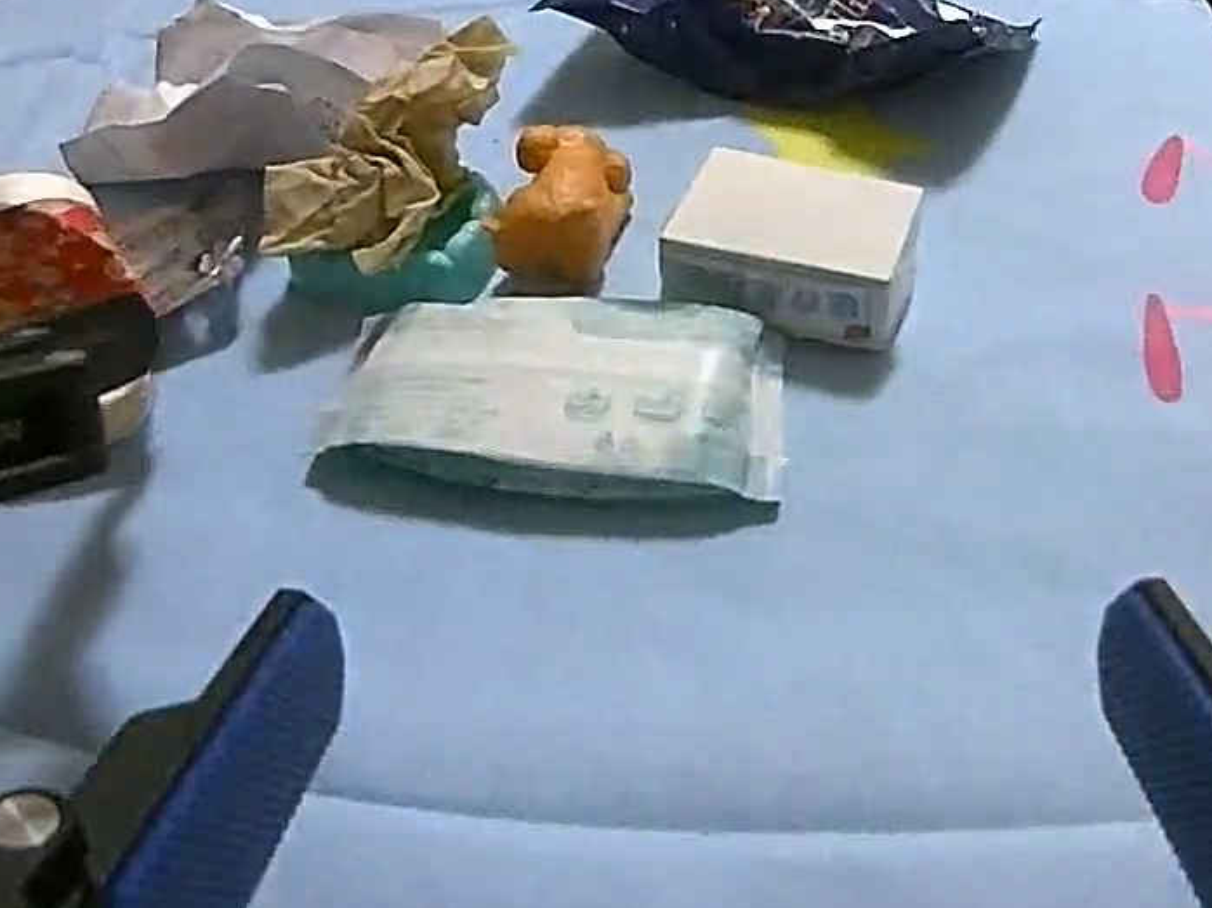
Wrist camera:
<question>To bring the wrapper to the orange toy, is the motion to the right or to the left in the image?</question>
<answer>left</answer>
<question>Could you work out how the orange toy at (568, 197) must move to reach the white box at (794, 249), in terms of the camera's left/right, up/down and forward/back? (in centimeters)</question>
<answer>right 4.8, down 1.2, back 1.6</answer>
<question>Based on the photo, is the white box at (794, 249) narrow enough to grip with fingers that open to 2 cm?</question>
<answer>no</answer>
<question>Relative to the photo, should the wrapper be pushed down or up so it arrives at the orange toy?</question>
<answer>down</answer>
